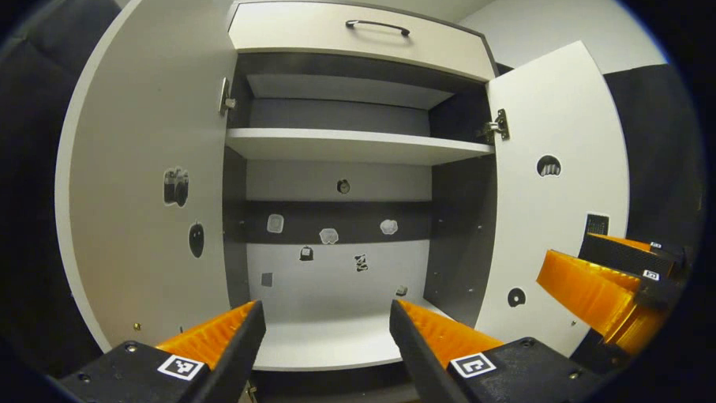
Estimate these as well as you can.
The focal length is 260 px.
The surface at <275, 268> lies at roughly 61 centimeters from the camera.
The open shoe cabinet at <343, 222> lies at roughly 66 centimeters from the camera.
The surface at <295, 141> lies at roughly 39 centimeters from the camera.
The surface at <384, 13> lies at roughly 36 centimeters from the camera.
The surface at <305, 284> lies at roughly 63 centimeters from the camera.
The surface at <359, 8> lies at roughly 35 centimeters from the camera.
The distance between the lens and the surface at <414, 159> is 57 centimeters.
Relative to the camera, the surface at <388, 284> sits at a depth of 69 centimeters.
